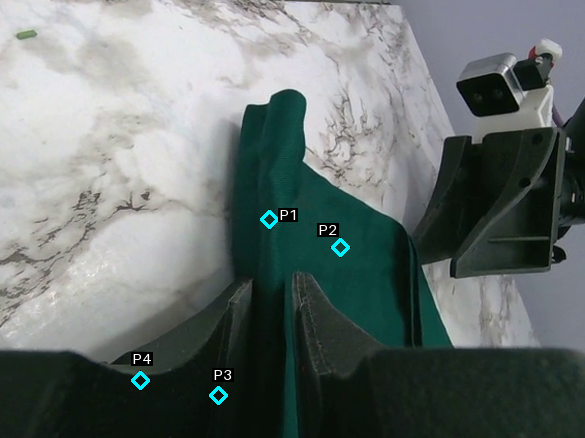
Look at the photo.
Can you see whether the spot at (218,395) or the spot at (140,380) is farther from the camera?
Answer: The spot at (218,395).
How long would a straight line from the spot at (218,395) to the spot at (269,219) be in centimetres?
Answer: 9.6cm.
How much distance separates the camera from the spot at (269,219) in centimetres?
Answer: 16.2cm.
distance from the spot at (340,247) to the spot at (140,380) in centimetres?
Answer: 18.9cm.
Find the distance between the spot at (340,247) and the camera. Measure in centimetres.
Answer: 22.6cm.
